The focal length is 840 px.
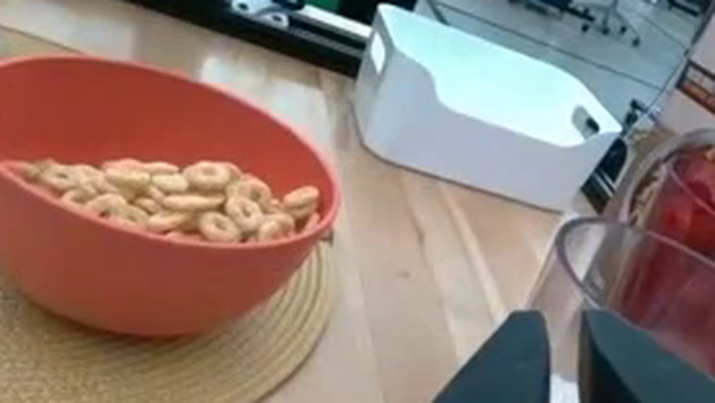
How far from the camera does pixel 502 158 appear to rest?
0.621 metres

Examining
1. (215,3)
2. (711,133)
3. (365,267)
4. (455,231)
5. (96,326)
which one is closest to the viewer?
(96,326)

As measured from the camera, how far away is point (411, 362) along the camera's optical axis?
15.97 inches

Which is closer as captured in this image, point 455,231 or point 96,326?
point 96,326

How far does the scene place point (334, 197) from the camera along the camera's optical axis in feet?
1.161

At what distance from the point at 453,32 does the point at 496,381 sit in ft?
2.153

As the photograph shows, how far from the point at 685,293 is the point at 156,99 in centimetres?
26.2

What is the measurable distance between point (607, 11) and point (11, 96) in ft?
16.474

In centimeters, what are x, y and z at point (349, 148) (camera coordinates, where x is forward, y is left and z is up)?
(61.6, 0.3, 3.8)

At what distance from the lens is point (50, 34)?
0.594 meters

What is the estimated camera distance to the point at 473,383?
8.0cm

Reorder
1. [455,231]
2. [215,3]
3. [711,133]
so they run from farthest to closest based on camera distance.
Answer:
[215,3], [455,231], [711,133]

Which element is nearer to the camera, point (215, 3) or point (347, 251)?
point (347, 251)

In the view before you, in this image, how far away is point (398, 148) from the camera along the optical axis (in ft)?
2.015

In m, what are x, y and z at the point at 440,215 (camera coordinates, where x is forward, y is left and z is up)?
(0.572, -0.058, -0.010)

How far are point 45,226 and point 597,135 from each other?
1.466ft

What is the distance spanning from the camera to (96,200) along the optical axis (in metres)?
0.324

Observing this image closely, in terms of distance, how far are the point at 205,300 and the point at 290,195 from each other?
65 millimetres

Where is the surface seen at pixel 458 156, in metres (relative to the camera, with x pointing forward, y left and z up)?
(0.617, -0.076, 0.033)

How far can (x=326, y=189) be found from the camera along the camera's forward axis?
0.368m

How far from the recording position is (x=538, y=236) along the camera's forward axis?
0.604 metres

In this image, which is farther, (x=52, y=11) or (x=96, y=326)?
(x=52, y=11)

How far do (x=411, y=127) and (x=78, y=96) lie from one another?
273mm
